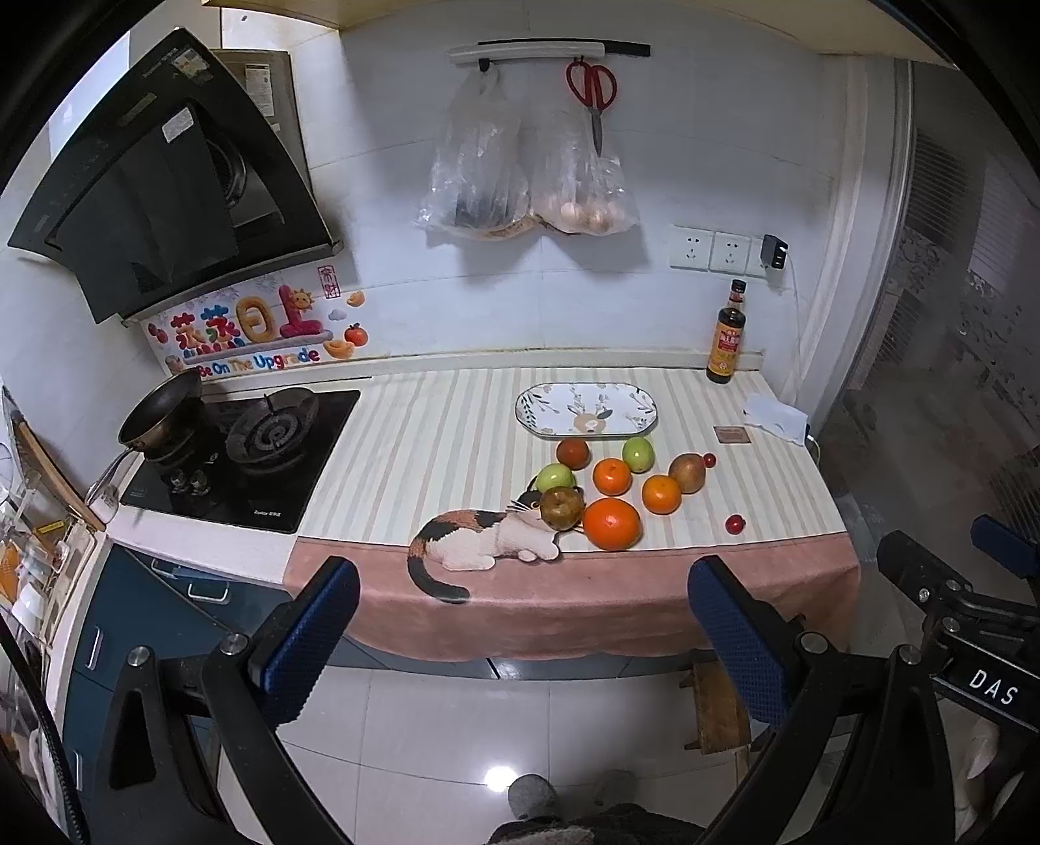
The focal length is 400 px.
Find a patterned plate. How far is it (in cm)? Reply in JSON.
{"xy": [558, 409], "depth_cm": 78.4}
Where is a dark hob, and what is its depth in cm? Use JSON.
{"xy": [247, 465], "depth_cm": 69.0}
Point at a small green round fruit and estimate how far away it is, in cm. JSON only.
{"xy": [637, 453], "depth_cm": 63.9}
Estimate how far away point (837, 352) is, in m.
0.66
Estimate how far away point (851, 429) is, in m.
0.66
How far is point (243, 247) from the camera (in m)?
0.59
